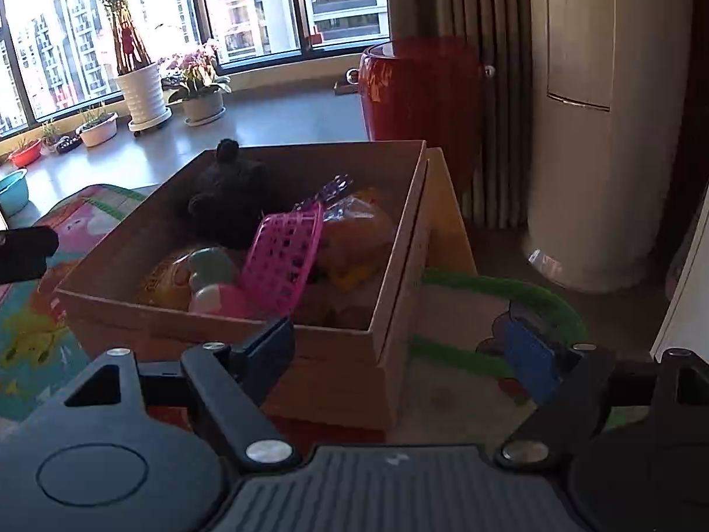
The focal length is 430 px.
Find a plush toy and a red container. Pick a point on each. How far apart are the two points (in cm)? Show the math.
Plush toy: at (231, 202), depth ~ 27.3 cm
Red container: at (419, 86), depth ~ 80.2 cm
Gap across the image ~ 28.9 cm
Depth gap = 80.2 - 27.3 = 52.9 cm
Distance = sqrt(gap across the image**2 + depth gap**2) = sqrt(28.9**2 + 52.9**2) = 60.3 cm
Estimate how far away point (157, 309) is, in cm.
15.5
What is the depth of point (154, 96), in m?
2.390
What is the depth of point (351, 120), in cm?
213.5
